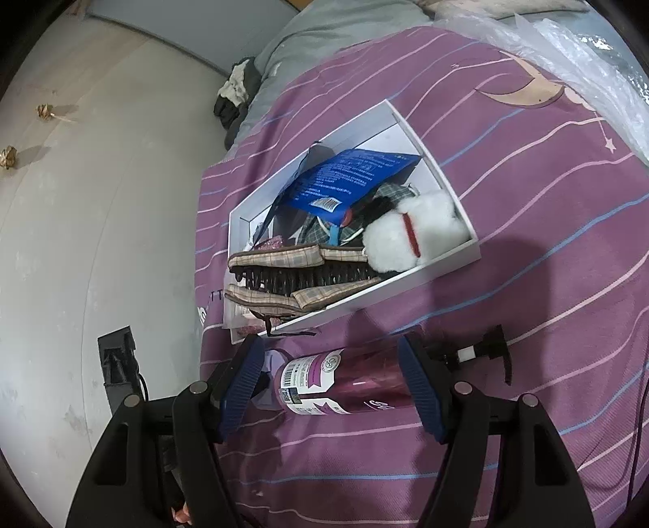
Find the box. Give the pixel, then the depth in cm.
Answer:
(438, 267), 16.2 cm

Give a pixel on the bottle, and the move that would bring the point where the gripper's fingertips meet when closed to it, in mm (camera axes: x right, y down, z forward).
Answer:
(345, 382), offset (10, 40, 32)

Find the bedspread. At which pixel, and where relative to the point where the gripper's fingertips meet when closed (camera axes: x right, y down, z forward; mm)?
(527, 202), offset (146, -88, 7)

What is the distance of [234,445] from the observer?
240 millimetres

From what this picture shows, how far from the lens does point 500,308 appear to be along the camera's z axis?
0.144 m

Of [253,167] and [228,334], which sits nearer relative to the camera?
[228,334]

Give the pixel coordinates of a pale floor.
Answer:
(81, 202)

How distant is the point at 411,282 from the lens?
177mm

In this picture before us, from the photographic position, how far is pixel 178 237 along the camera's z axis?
529 mm

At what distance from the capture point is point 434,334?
0.172 meters

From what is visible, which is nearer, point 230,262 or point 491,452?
point 491,452

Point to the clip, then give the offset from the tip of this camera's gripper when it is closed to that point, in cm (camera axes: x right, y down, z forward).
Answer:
(292, 276), offset (-3.1, -3.3, 7.4)

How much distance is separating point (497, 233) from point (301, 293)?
6.25 inches

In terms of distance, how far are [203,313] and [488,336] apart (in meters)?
0.353

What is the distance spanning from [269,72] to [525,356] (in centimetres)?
80.9

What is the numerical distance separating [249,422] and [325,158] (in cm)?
32.7

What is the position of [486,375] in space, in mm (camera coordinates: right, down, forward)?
(109, 71, 136)

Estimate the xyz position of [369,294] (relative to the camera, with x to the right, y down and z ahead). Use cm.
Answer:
(3.0, 1.6, 18.4)

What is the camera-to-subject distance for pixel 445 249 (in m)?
0.158

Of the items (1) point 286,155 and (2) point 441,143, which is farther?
(1) point 286,155

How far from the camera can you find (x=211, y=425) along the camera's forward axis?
0.061m

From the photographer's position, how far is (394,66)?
0.226 m
